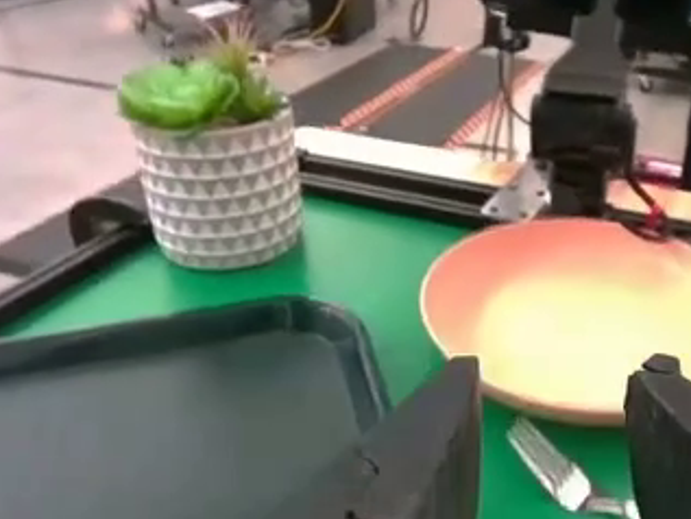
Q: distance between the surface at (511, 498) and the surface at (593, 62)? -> roughly 36.6 cm
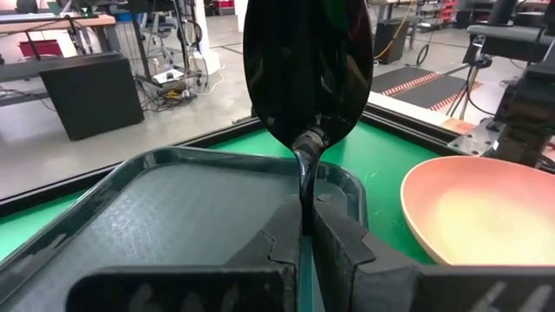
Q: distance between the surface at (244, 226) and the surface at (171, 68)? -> roughly 368.2 cm
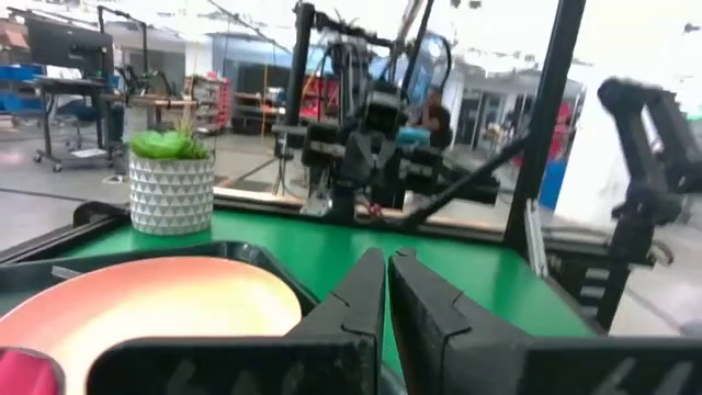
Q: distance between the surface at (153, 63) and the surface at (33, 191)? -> roughly 230.7 cm
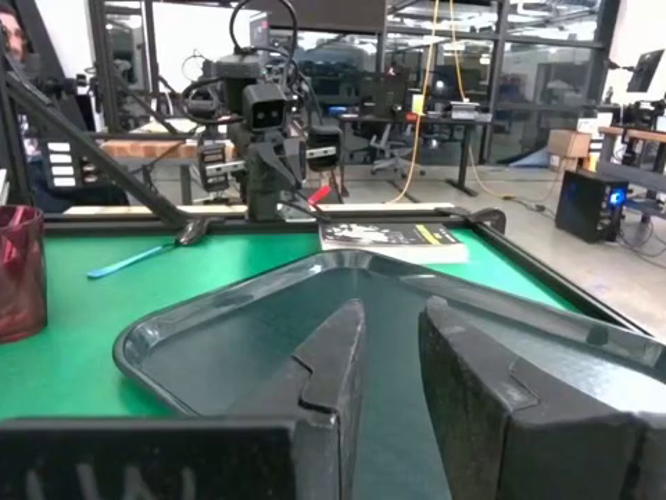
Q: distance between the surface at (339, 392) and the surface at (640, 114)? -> roughly 372.9 cm
